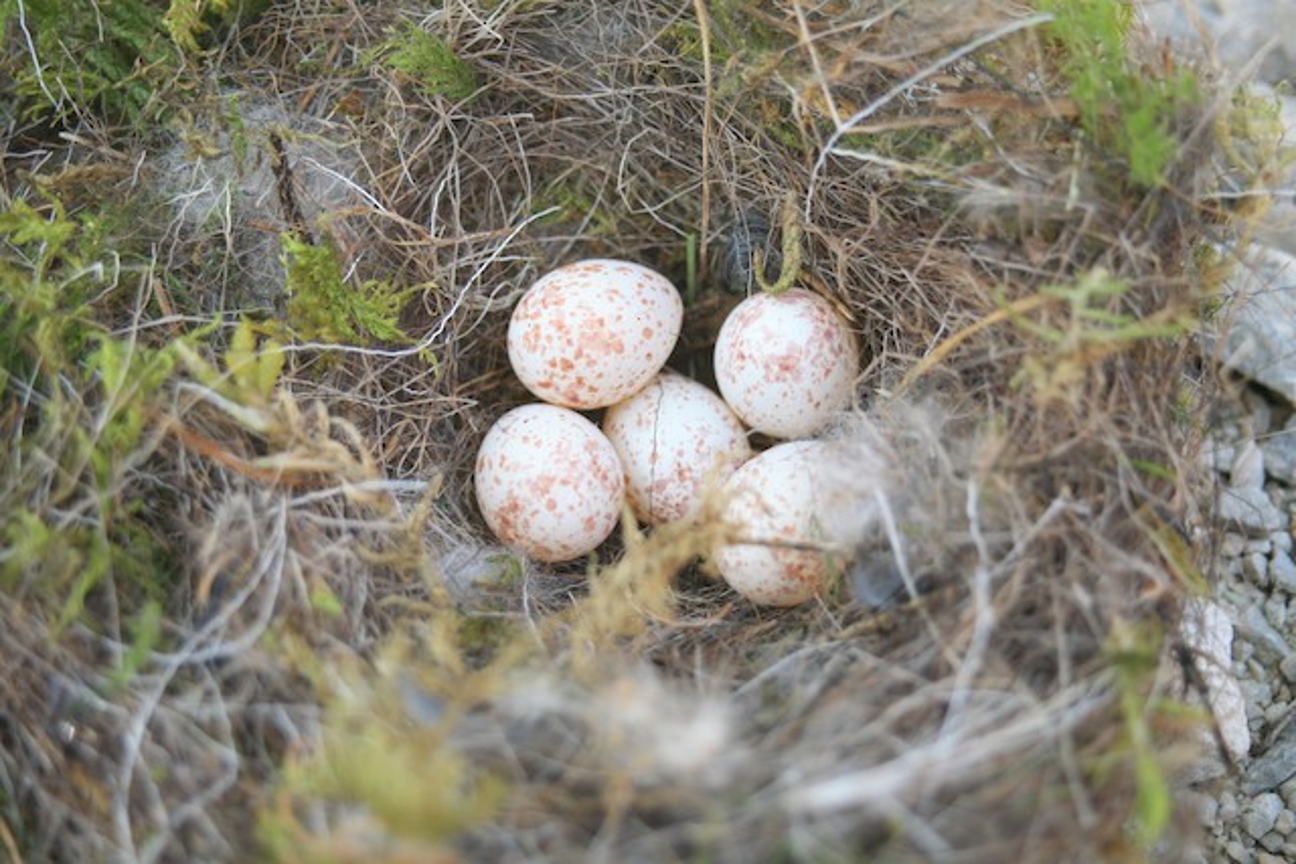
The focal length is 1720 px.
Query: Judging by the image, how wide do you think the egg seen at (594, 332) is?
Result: Probably around 1.4 centimeters.
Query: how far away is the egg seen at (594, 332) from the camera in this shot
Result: 16.0 centimeters or so.
